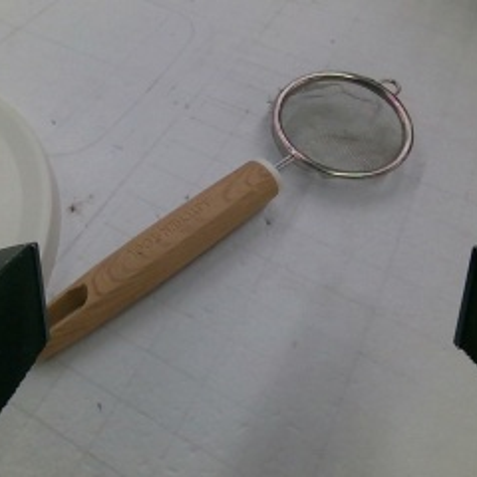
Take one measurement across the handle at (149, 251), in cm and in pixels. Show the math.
Actual size ~ 2.1 cm
Endpoints: (137, 235), (168, 277)
Size in pixels = sqrt((168 - 137)**2 + (277 - 235)**2) = 52 px
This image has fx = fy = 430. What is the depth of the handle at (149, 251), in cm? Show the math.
Depth = focal length * actual size / size in pixels = 430 * 2.1 / 52 = 17.4 cm
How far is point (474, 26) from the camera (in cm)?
30.1
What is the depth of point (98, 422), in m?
0.15
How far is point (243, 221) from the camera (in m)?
0.19
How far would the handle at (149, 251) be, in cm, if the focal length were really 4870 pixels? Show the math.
Depth = focal length * actual size / size in pixels = 4870 * 2.1 / 52 = 196.7 cm
